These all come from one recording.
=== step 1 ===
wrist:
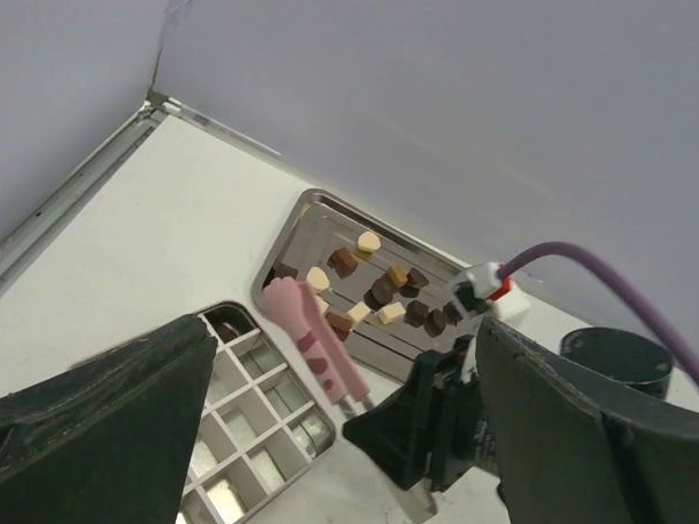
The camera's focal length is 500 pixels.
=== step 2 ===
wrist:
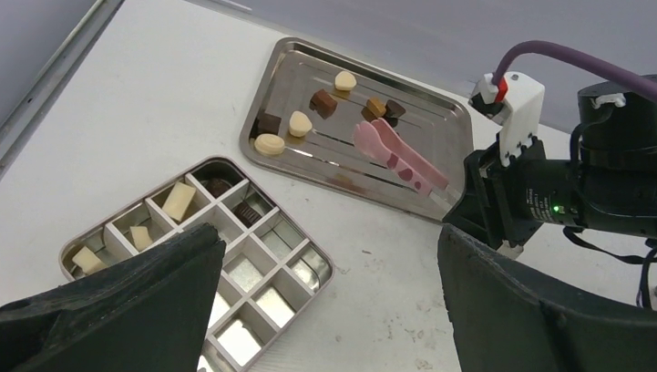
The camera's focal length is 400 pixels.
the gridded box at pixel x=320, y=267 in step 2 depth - 42.7 centimetres
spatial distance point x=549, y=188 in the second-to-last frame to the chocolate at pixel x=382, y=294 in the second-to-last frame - 31.3 centimetres
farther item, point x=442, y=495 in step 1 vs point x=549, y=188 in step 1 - point x=549, y=188 in step 1
